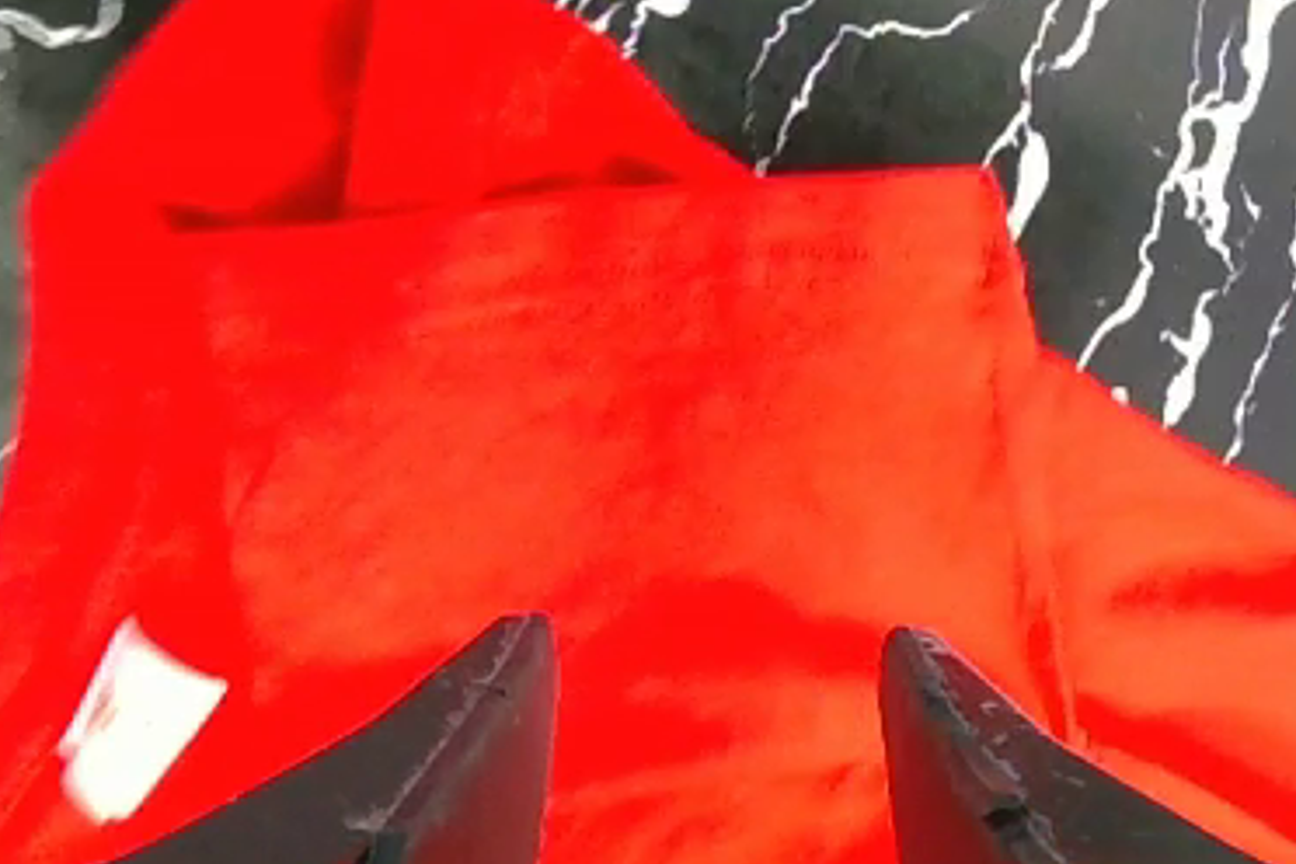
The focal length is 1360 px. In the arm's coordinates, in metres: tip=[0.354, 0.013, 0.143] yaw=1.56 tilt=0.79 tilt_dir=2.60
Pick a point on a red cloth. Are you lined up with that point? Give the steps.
Red cloth: at (423, 339)
Spot straight below the gripper: (432, 465)
Offset right in the image ≈ -0.001 m
Offset up in the image ≈ 0.023 m
Image right, in the arm's axes = (cos(yaw), sin(yaw)) = (cos(1.56), sin(1.56)) = (0.011, 1.000)
Image up, in the arm's axes = (-sin(yaw), cos(yaw)) = (-1.000, 0.011)
Move = offset right * image right + offset up * image up = -0.001 * (0.011, 1.000) + 0.023 * (-1.000, 0.011) = (-0.023, -0.001) m
New position = tip + move = (0.354, 0.013) + (-0.023, -0.001) = (0.331, 0.012) m
Distance to move = sqrt((-0.023)^2 + (-0.001)^2) = 0.023 m
Lined up (within 0.02 m)? 0.023 >= 0.02, so no
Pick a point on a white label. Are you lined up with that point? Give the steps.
White label: at (144, 712)
Spot straight below the gripper: (432, 465)
Offset right in the image ≈ -0.053 m
Offset up in the image ≈ -0.040 m
Image right, in the arm's axes = (cos(yaw), sin(yaw)) = (cos(1.56), sin(1.56)) = (0.011, 1.000)
Image up, in the arm's axes = (-sin(yaw), cos(yaw)) = (-1.000, 0.011)
Move = offset right * image right + offset up * image up = -0.053 * (0.011, 1.000) + (-0.040) * (-1.000, 0.011) = (0.039, -0.053) m
New position = tip + move = (0.354, 0.013) + (0.039, -0.053) = (0.393, -0.040) m
Distance to move = sqrt(0.039^2 + (-0.053)^2) = 0.066 m
Lined up (within 0.02 m)? 0.066 >= 0.02, so no
